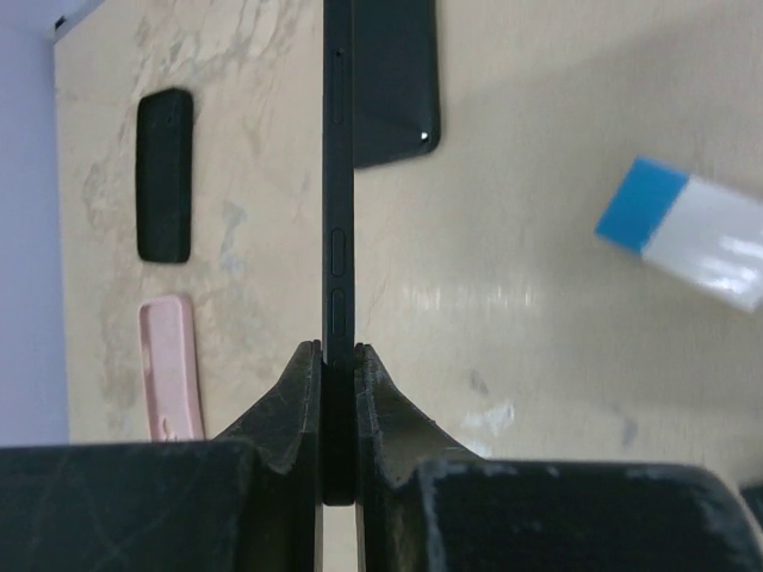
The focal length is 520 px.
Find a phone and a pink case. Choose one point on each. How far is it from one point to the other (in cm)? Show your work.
Phone: at (165, 128), depth ≈ 45.2 cm
Pink case: at (165, 312), depth ≈ 47.3 cm
Difference across the image ≈ 16.3 cm
Depth difference = 47.3 - 45.2 = 2.1 cm
Distance = √(difference across the image² + depth difference²) = √(16.3² + 2.1²) = 16.4 cm
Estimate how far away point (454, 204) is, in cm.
27.5
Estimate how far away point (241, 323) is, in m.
0.399
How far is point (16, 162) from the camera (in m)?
0.648
